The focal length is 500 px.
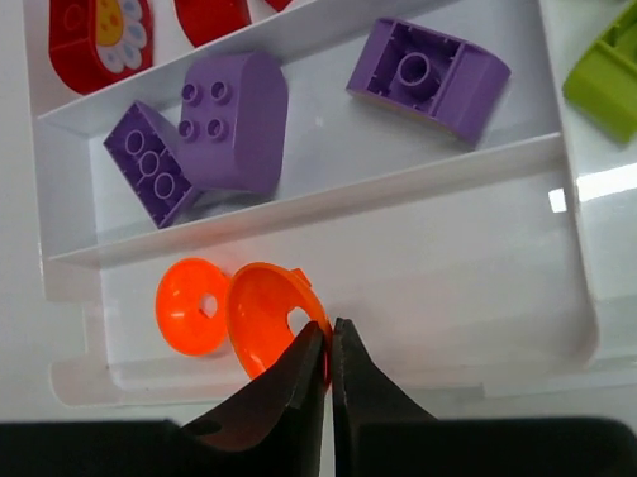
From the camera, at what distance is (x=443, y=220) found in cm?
21.0

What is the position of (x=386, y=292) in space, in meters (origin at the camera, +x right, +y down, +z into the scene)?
(0.030, 0.024, 0.219)

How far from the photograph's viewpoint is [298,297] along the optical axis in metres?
0.159

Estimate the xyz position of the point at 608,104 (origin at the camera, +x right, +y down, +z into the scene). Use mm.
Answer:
(101, -47, 170)

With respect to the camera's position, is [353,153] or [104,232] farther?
[104,232]

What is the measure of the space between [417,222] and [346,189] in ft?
0.119

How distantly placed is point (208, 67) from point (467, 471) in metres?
0.220

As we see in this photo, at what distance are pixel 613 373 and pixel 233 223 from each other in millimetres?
171

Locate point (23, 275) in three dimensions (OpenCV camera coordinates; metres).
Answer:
(-0.194, 0.025, 0.338)

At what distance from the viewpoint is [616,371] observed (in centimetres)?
17.8

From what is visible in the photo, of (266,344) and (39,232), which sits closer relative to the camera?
(266,344)

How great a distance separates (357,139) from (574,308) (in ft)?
0.382

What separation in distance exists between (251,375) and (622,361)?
0.136 metres

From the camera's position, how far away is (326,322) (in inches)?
5.51

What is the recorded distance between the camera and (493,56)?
0.186 metres

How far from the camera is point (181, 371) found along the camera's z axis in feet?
0.883

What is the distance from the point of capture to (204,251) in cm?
26.7

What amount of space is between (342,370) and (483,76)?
0.447 ft

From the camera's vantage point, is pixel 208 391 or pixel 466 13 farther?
pixel 208 391

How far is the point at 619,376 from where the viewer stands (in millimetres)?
178

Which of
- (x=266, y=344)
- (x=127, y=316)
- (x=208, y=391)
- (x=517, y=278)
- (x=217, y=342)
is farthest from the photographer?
(x=127, y=316)

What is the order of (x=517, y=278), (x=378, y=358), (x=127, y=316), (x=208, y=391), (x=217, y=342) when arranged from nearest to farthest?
(x=517, y=278) < (x=378, y=358) < (x=217, y=342) < (x=208, y=391) < (x=127, y=316)

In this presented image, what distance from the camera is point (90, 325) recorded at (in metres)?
0.290
